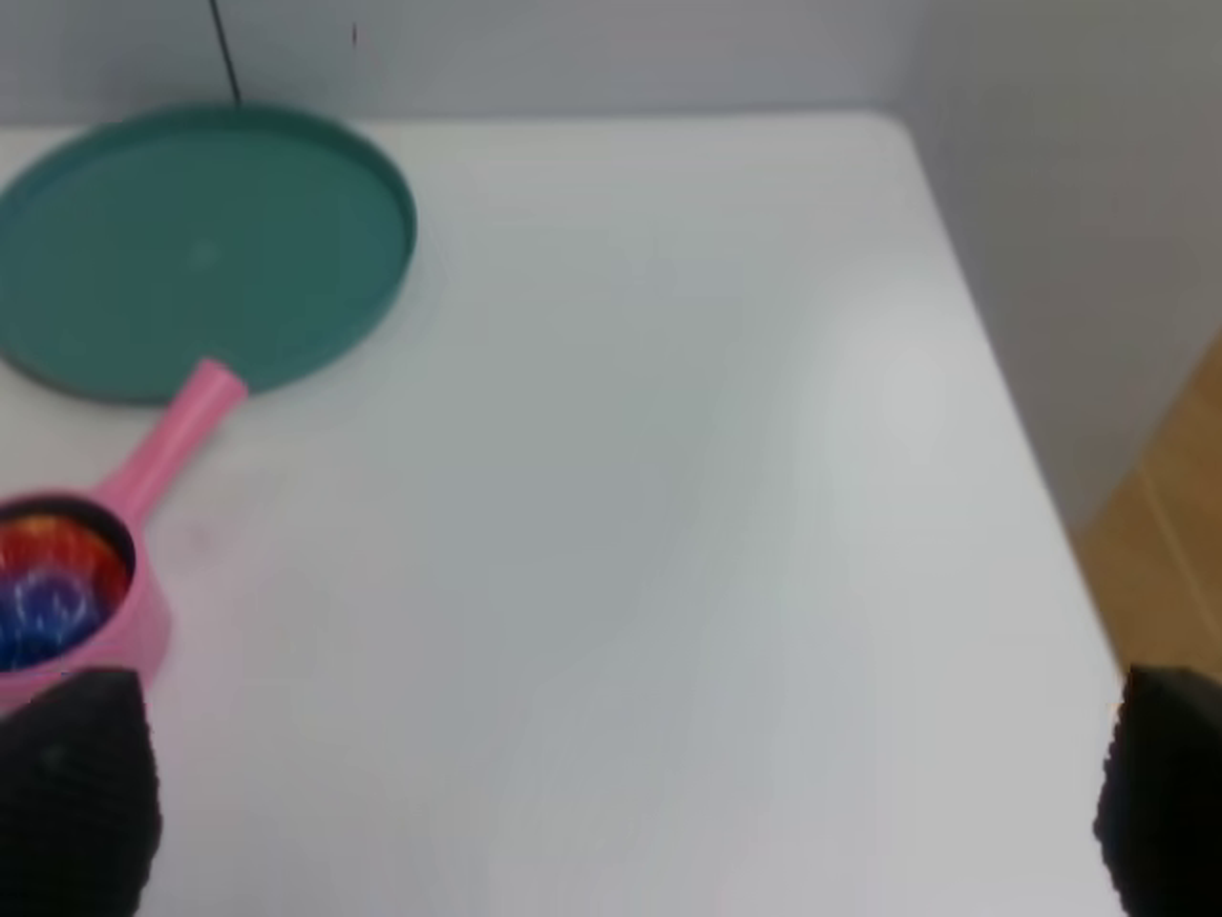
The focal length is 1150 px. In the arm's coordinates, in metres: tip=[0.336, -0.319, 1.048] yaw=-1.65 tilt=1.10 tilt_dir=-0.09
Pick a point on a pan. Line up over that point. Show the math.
Pan: at (168, 444)
Going straight down, the gripper lands: below the picture
Offset right in the picture: about -0.177 m
Offset up in the picture: about 0.258 m
Picture right, in the arm's axes = (cos(yaw), sin(yaw)) = (cos(-1.65), sin(-1.65)) = (-0.079, -0.997)
Picture up, in the arm's axes = (-sin(yaw), cos(yaw)) = (0.997, -0.079)
Move = offset right * picture right + offset up * picture up = -0.177 * (-0.079, -0.997) + 0.258 * (0.997, -0.079) = (0.271, 0.156) m
Target = tip + move = (0.336, -0.319) + (0.271, 0.156) = (0.607, -0.163) m
Distance to move = sqrt(0.271^2 + 0.156^2) = 0.313 m
Already lined up (within 0.02 m)? 0.313 >= 0.02, so no
